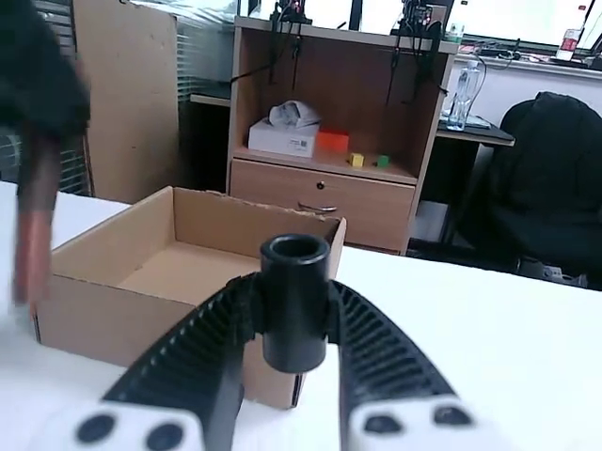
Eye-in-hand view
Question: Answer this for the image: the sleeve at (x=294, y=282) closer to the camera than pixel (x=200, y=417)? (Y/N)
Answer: N

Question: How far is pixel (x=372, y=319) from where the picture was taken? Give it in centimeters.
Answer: 11.4 centimeters

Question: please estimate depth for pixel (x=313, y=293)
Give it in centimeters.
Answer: 13.6 centimeters

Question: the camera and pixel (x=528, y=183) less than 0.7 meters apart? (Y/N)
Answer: N

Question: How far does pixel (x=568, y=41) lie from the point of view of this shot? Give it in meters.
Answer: 2.112 meters

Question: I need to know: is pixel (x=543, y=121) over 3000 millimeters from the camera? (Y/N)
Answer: N

